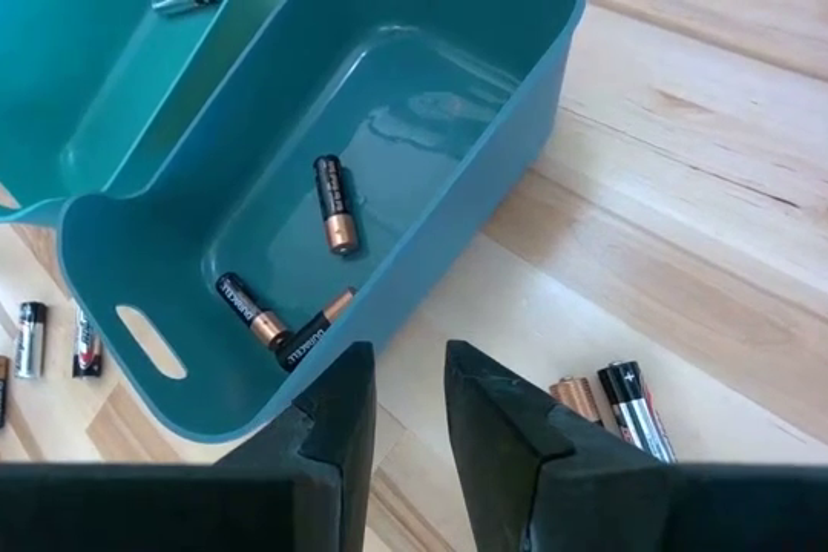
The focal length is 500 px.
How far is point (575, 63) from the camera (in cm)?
21.8
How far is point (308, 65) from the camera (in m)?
0.252
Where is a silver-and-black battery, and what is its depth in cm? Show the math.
Location: (31, 339)
Edge pixels: (27, 378), (33, 303)
Apparent size = √((33 − 27)² + (378 − 303)²) = 75 px
Actual size ≈ 4.8 cm
Depth = focal length × actual size / apparent size = 500 × 4.8 / 75 = 32.0 cm
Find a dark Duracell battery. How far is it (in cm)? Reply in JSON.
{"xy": [269, 328], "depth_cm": 23.6}
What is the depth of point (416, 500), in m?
0.207
